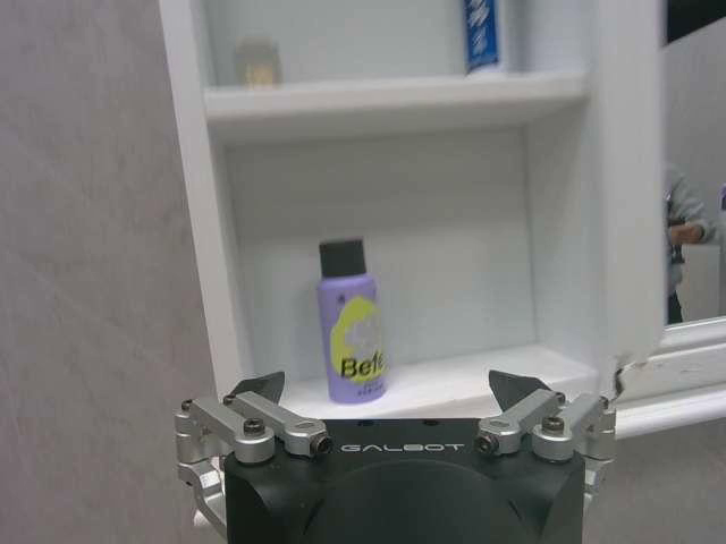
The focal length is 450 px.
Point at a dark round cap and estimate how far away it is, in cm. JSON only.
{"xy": [342, 255], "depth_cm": 33.1}
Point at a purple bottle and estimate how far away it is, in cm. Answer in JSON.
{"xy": [346, 289], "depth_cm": 33.0}
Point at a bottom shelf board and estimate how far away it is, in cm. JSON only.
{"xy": [445, 388], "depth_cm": 35.2}
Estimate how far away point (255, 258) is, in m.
0.380
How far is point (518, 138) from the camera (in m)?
0.410
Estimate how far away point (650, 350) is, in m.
0.323
